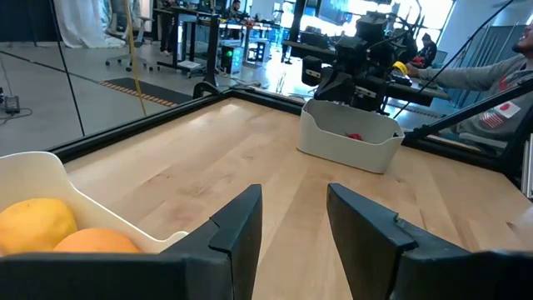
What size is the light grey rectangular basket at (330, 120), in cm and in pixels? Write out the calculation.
True span ≈ 18.0 cm
Edge pixels: (300, 121), (396, 149)
Span in the image = √((396 − 300)² + (149 − 121)²) = 100 px
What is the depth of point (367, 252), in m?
0.07
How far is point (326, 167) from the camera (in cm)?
49.2
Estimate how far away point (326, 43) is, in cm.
129.5
